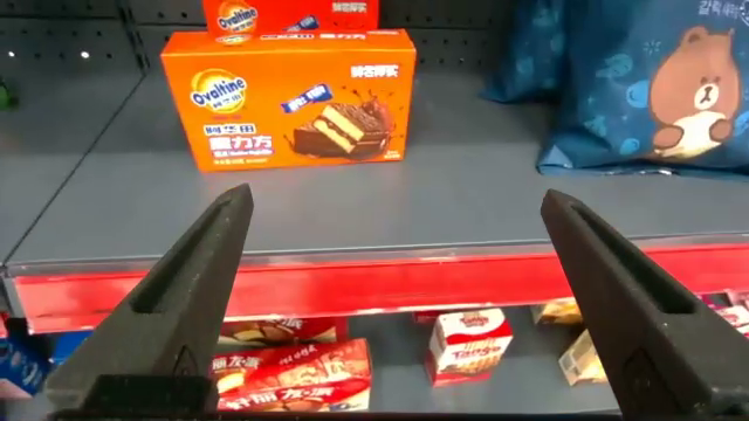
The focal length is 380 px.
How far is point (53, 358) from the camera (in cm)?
59.2
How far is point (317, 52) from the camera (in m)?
0.266
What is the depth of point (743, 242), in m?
0.300
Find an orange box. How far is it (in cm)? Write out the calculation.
Position in the image: (287, 99)
Opposite edges: (174, 102), (409, 98)
Size in pixels = √((409 - 174)² + (102 - 98)²) = 235 px
Real size ≈ 17.5 cm
Distance = focal length · real size / size in pixels = 380 · 17.5 / 235 = 28.3 cm
